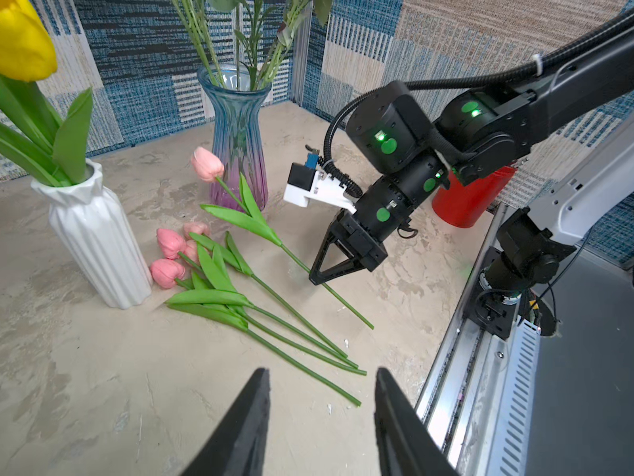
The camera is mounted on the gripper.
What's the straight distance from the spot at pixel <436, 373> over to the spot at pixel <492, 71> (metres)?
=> It comes to 0.615 m.
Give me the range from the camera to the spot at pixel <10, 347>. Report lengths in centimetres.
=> Maybe 31.4 cm.
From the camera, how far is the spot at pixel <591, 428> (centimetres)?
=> 35.4 cm or so.
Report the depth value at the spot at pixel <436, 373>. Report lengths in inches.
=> 14.6 in from the camera.
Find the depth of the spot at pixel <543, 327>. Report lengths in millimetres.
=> About 450 mm.
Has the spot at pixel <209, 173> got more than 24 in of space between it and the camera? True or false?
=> False.
